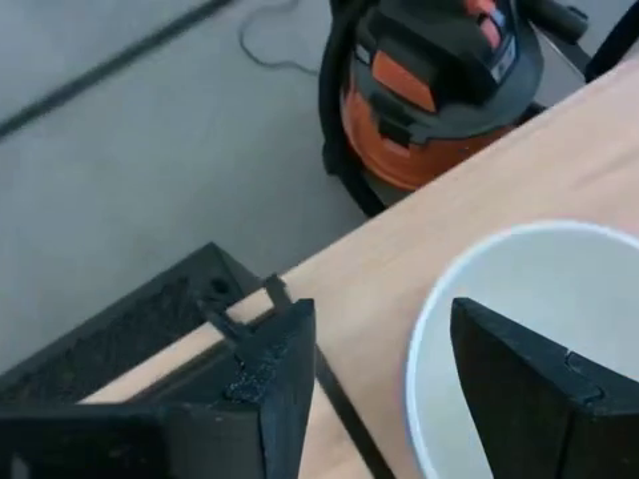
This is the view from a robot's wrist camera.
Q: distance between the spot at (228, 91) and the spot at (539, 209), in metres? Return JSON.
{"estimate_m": 1.46}
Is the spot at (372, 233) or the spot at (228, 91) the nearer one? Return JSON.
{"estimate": "spot at (372, 233)"}
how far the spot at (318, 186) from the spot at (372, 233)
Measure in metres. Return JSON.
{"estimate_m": 1.11}
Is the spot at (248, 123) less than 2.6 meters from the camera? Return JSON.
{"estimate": true}
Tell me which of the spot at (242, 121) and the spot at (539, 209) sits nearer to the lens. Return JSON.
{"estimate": "spot at (539, 209)"}
